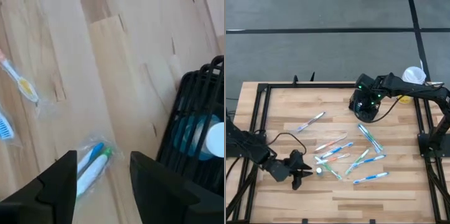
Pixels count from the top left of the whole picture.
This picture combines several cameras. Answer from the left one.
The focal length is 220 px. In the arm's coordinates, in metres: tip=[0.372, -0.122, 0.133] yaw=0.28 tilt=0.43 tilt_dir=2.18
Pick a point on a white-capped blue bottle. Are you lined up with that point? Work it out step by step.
White-capped blue bottle: at (214, 138)
Where the gripper would land: (111, 143)
Gap right in the image ~ 0.068 m
Gap up in the image ~ 0.009 m
Image right, in the arm's axes = (cos(yaw), sin(yaw)) = (cos(0.28), sin(0.28)) = (0.961, 0.276)
Image up, in the arm's axes = (-sin(yaw), cos(yaw)) = (-0.276, 0.961)
Move = gap right * image right + gap up * image up = 0.068 * (0.961, 0.276) + 0.009 * (-0.276, 0.961) = (0.063, 0.027) m
Target = tip + move = (0.372, -0.122) + (0.063, 0.027) = (0.435, -0.095) m
Length of the move = sqrt(0.063**2 + 0.027**2) = 0.069 m
Lined up (within 0.02 m)? 0.069 >= 0.02, so no
